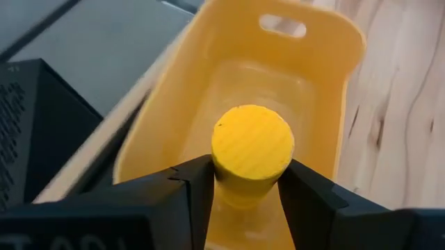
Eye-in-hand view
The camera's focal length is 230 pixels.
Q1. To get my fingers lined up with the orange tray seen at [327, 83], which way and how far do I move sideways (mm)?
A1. I'd say 60mm right.

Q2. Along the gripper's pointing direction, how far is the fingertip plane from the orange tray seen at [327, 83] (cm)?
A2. Around 6.0cm to go.

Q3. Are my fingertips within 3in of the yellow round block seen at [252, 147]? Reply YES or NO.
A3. YES.

